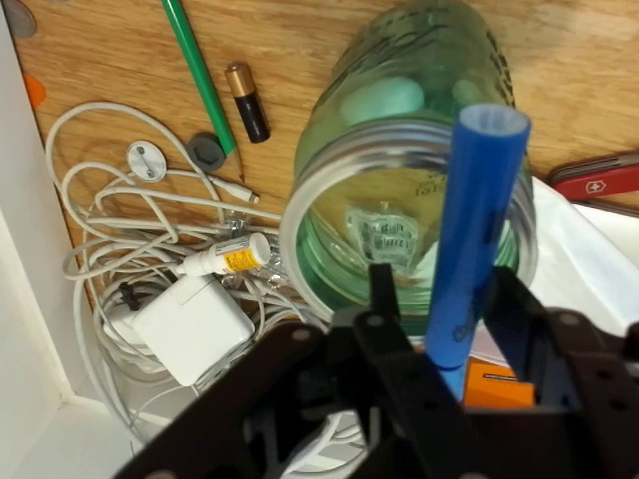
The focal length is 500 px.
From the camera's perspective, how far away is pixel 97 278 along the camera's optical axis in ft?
1.527

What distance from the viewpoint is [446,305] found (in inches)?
6.22

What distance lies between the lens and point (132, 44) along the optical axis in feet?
1.059

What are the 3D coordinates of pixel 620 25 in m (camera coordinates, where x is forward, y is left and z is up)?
(0.251, -0.156, 0.112)

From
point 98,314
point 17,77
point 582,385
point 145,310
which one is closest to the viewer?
point 582,385

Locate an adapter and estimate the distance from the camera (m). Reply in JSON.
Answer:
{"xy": [194, 328], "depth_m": 0.405}

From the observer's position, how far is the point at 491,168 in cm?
12.3

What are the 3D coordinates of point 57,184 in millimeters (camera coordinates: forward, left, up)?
(384, 194, 41)

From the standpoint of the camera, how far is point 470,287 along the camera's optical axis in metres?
0.150

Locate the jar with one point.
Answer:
(422, 71)

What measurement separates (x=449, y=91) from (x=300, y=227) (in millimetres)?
70

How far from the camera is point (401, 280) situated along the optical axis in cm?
19.4

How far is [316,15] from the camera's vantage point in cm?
28.5

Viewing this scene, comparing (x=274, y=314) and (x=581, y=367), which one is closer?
(x=581, y=367)

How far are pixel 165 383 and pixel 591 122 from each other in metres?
0.405

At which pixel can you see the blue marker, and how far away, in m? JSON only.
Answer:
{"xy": [476, 200], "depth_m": 0.130}

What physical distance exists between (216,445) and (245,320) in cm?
33.0

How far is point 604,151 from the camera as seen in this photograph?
0.293 metres

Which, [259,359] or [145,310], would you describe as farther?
[145,310]

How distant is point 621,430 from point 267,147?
0.297 meters
